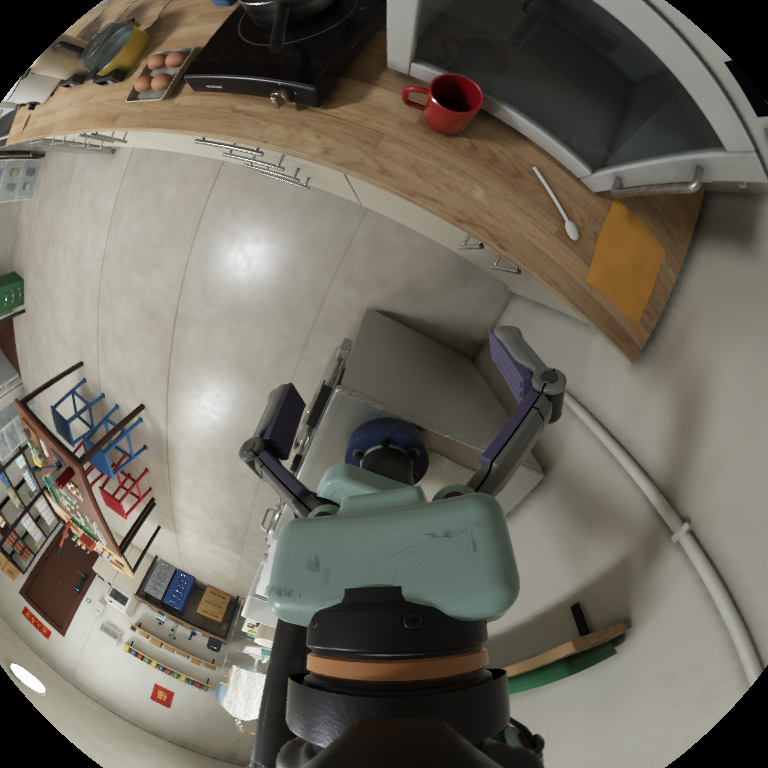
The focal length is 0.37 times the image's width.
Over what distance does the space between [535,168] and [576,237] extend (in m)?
0.14

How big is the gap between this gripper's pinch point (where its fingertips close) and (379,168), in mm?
399

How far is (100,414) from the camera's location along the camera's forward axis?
1.63 meters

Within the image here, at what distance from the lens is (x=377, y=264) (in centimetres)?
121.5

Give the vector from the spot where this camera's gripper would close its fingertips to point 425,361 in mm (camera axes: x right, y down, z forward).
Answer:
(139, -70, 840)

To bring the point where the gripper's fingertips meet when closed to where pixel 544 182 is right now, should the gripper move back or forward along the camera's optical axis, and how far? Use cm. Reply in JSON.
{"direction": "forward", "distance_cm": 21.5}

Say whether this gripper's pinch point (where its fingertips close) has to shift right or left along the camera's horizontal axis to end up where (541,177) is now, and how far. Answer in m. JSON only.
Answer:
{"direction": "right", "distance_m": 0.260}

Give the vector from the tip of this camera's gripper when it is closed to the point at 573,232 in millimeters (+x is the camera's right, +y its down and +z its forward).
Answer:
(330, -259, 248)

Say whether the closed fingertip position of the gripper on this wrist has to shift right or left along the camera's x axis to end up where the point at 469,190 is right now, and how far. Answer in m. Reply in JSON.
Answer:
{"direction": "right", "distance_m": 0.133}

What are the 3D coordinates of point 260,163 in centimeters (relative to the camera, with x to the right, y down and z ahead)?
(-30.8, -55.1, 52.1)

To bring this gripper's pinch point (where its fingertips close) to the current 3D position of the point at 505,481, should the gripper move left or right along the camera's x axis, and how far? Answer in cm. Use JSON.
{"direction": "right", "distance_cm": 3.0}

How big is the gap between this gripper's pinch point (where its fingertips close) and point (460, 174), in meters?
0.41

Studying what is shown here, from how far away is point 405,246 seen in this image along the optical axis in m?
1.18

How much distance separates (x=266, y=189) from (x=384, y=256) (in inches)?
26.06

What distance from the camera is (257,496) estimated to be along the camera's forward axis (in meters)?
1.89

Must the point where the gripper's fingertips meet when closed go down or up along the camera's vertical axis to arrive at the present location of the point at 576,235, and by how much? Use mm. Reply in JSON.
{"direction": "up", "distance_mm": 255}

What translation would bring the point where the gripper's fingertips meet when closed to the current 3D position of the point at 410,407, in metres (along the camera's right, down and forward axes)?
(0.054, 0.058, 0.484)

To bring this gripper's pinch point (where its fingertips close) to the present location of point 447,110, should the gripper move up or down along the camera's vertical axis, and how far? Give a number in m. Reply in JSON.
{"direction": "up", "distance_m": 0.349}

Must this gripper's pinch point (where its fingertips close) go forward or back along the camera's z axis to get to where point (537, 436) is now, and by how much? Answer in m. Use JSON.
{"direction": "back", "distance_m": 0.051}
